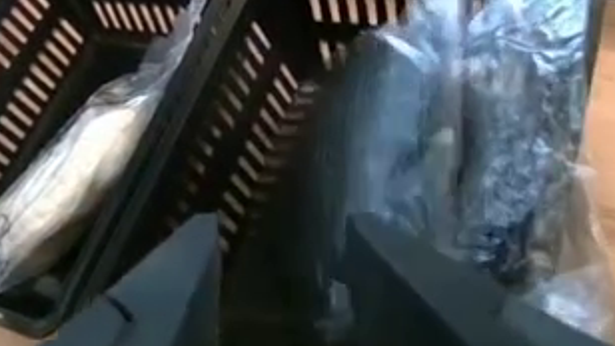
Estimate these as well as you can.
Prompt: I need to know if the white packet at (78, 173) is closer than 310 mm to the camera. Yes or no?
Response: Yes.

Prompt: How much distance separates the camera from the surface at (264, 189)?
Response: 231 mm from the camera.

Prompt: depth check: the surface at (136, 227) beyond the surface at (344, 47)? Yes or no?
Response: No.

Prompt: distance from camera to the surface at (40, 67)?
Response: Depth: 278 mm.

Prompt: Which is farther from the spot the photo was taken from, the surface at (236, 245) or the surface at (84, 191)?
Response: That would be the surface at (236, 245).

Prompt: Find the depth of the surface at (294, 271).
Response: 209 mm, roughly.

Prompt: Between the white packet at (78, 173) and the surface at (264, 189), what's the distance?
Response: That's roughly 67 mm.

